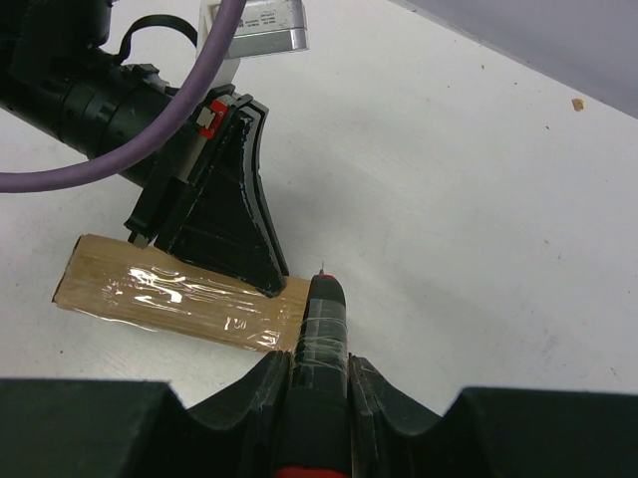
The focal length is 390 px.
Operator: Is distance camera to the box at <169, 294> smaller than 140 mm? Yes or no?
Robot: No
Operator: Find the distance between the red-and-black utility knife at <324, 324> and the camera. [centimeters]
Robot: 13.6 cm
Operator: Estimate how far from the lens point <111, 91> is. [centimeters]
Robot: 19.3 cm
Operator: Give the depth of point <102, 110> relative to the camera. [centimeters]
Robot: 19.1 cm
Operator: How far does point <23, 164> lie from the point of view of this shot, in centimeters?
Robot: 38.7 cm
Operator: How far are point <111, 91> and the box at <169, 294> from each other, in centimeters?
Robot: 12.7 cm
